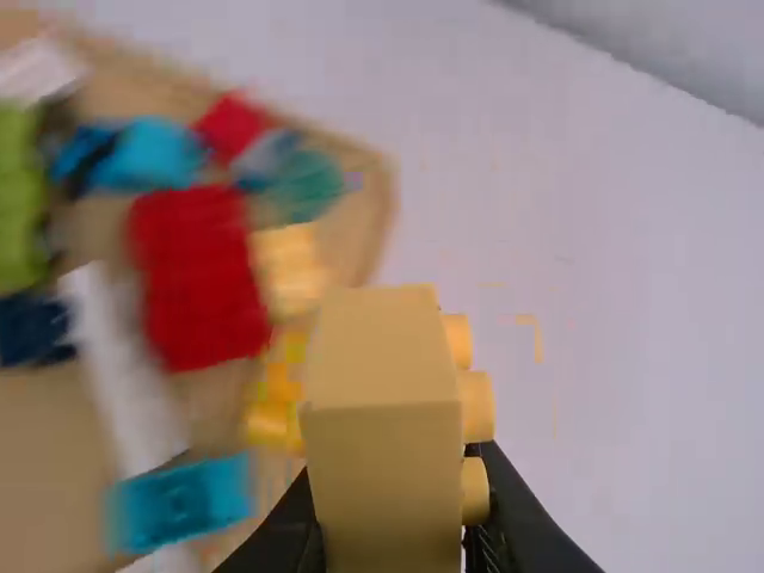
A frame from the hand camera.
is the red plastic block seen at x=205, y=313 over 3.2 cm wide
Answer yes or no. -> yes
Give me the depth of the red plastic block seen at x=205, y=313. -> 23.8 cm
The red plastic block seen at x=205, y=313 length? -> 9.4 cm
